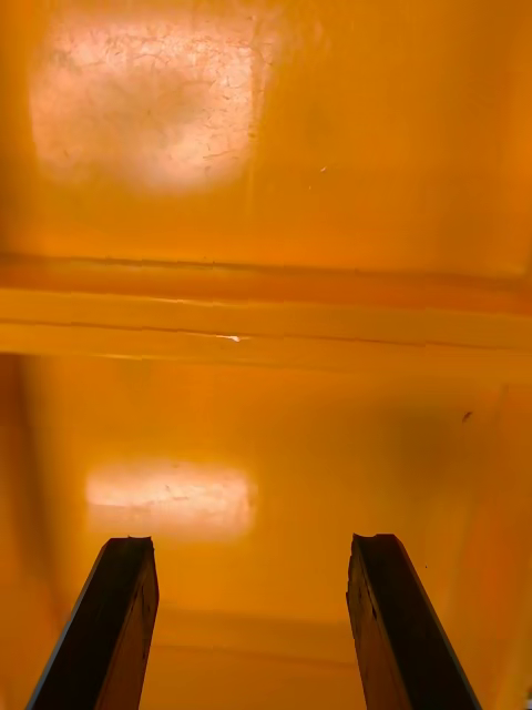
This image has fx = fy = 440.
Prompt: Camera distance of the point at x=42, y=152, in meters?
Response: 0.234 m

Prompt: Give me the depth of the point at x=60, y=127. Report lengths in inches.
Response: 9.0 in

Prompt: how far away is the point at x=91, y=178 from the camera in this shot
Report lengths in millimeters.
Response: 236 mm

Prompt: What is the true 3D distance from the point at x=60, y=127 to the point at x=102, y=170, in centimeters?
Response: 3.0 cm

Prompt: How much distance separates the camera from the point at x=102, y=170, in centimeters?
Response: 23.4 cm

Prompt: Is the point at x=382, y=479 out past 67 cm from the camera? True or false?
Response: false

